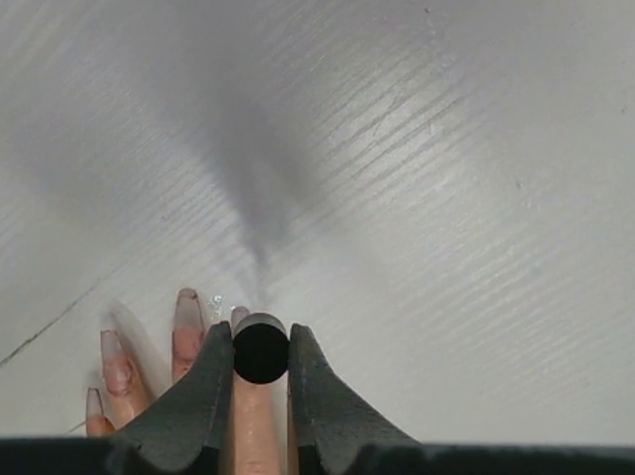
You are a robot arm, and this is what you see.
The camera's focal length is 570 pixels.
[request] depth from camera for the black round brush cap seen at 259,349
Tell me briefly.
[reply] Approximately 0.140 metres.
[request] Of the point at 16,337 and the point at 76,72, which is a longer way from the camera? Tell me briefly.
[reply] I'd go with the point at 16,337.
[request] How far away does the point at 273,399 sit from the point where this was shot? Tell me briefly.
[reply] About 0.196 metres from the camera.
[request] From the camera, how far is the point at 489,161? Tell me briefly.
[reply] Its depth is about 0.166 metres.
[request] For this image, determine the depth of the point at 250,83. Tell me briefly.
[reply] 0.151 metres.
[request] Say the depth of the point at 331,112. Tell me briefly.
[reply] It's about 0.156 metres away.
[request] What's the camera's distance to the point at 526,43? Tell me briefly.
[reply] 0.150 metres from the camera.
